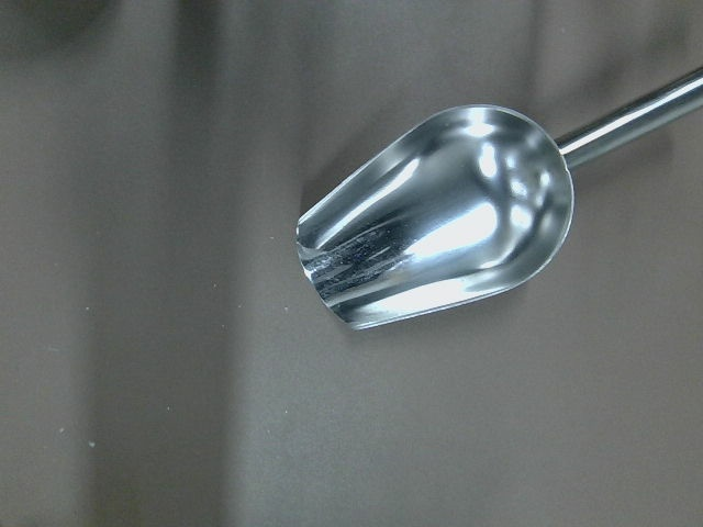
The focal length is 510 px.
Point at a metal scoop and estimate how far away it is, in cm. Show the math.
Location: (439, 230)
Endpoints: (483, 106), (535, 274)
Apparent span = √((535 − 483)² + (274 − 106)²) = 176 px
Physical span ≈ 8.9 cm
Distance from the camera = focal length × physical span ÷ apparent span = 510 × 8.9 ÷ 176 = 25.8 cm
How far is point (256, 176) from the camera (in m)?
0.286
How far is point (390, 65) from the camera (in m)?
0.282
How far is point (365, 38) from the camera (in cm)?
28.0
